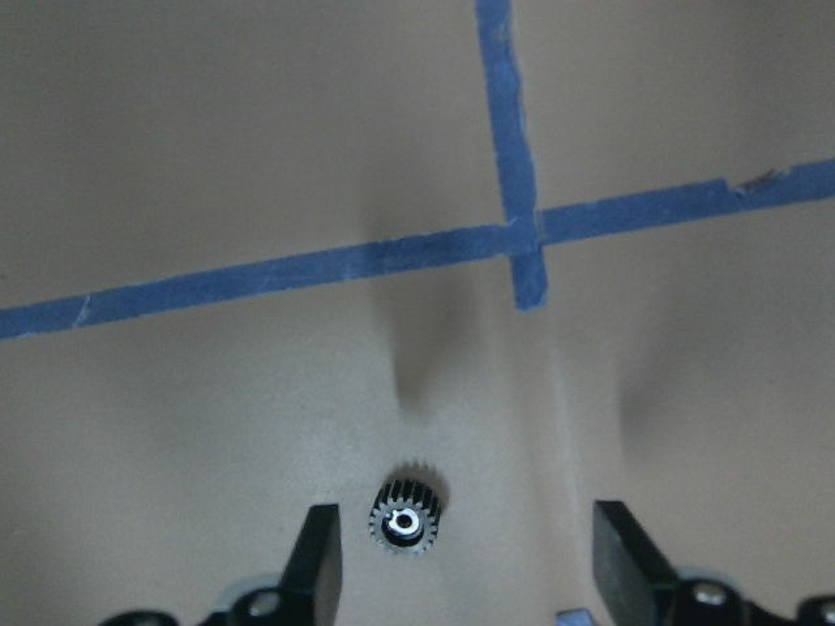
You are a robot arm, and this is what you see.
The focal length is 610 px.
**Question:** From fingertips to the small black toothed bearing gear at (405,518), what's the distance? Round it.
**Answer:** 4 cm.

